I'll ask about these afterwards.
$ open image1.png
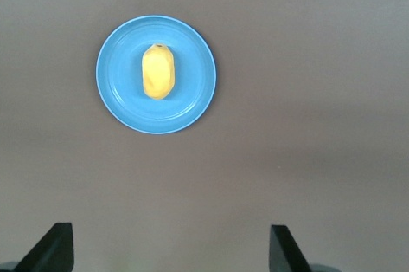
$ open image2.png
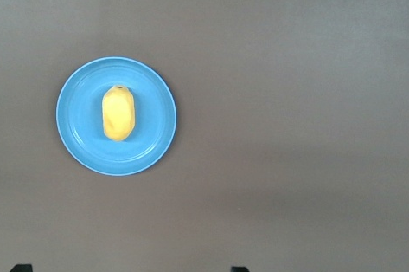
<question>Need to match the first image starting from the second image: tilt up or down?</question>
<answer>down</answer>
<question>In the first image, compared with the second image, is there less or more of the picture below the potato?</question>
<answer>more</answer>
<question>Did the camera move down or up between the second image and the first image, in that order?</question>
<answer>down</answer>
